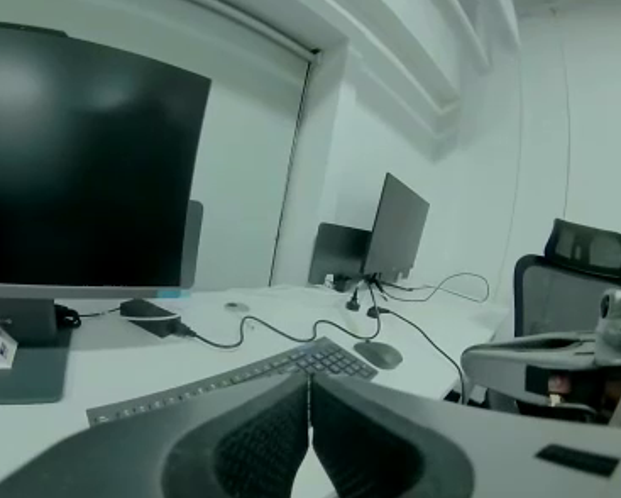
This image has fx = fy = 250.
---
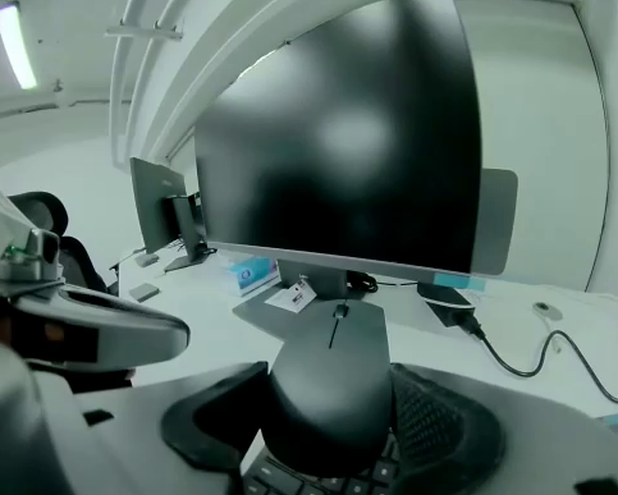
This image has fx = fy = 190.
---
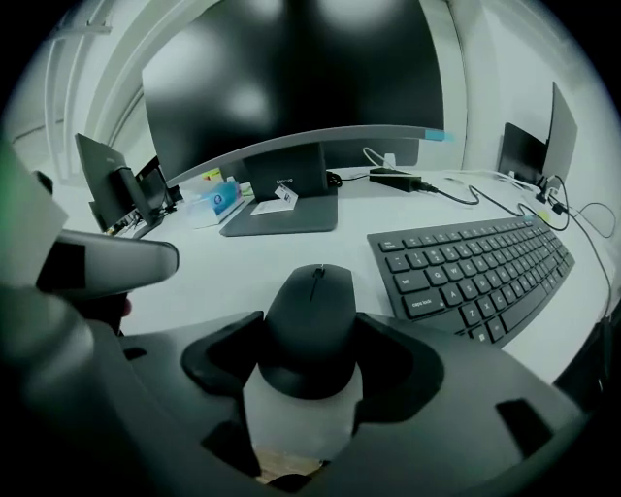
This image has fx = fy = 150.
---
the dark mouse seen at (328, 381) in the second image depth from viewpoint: 70 millimetres.
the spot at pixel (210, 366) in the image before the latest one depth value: 240 millimetres.
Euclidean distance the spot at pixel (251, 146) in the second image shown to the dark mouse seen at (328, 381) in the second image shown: 322 millimetres.
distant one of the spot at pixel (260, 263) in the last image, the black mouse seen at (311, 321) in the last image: The spot at pixel (260, 263) in the last image.
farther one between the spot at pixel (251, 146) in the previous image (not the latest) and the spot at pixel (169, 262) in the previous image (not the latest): The spot at pixel (169, 262) in the previous image (not the latest).
